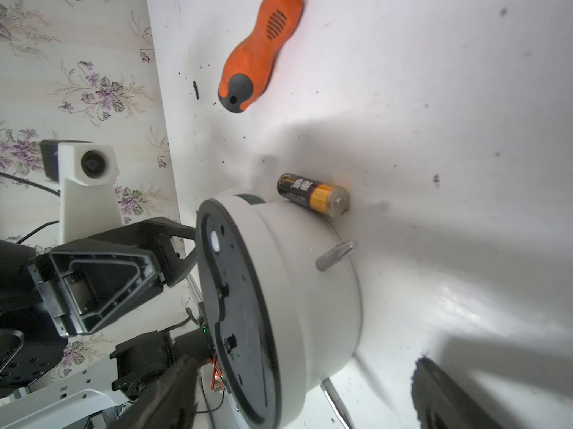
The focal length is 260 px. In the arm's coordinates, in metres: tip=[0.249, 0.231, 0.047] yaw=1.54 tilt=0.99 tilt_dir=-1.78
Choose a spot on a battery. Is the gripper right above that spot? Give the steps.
Battery: at (325, 198)
Spot straight below the gripper: (381, 325)
Gap right in the image ≈ -0.028 m
Gap up in the image ≈ 0.053 m
Image right, in the arm's axes = (cos(yaw), sin(yaw)) = (cos(1.54), sin(1.54)) = (0.031, 1.000)
Image up, in the arm's axes = (-sin(yaw), cos(yaw)) = (-1.000, 0.031)
Move = gap right * image right + gap up * image up = -0.028 * (0.031, 1.000) + 0.053 * (-1.000, 0.031) = (-0.054, -0.026) m
Target = tip + move = (0.249, 0.231) + (-0.054, -0.026) = (0.195, 0.205) m
Distance to move = sqrt((-0.054)^2 + (-0.026)^2) = 0.060 m
Lined up (within 0.02 m)? 0.060 >= 0.02, so no
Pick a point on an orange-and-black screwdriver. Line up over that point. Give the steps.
Orange-and-black screwdriver: at (250, 62)
Spot straight below the gripper: (381, 325)
Gap right in the image ≈ -0.094 m
Gap up in the image ≈ 0.117 m
Image right, in the arm's axes = (cos(yaw), sin(yaw)) = (cos(1.54), sin(1.54)) = (0.031, 1.000)
Image up, in the arm's axes = (-sin(yaw), cos(yaw)) = (-1.000, 0.031)
Move = gap right * image right + gap up * image up = -0.094 * (0.031, 1.000) + 0.117 * (-1.000, 0.031) = (-0.120, -0.090) m
Target = tip + move = (0.249, 0.231) + (-0.120, -0.090) = (0.129, 0.141) m
Distance to move = sqrt((-0.120)^2 + (-0.090)^2) = 0.150 m
Already lined up (within 0.02 m)? 0.150 >= 0.02, so no
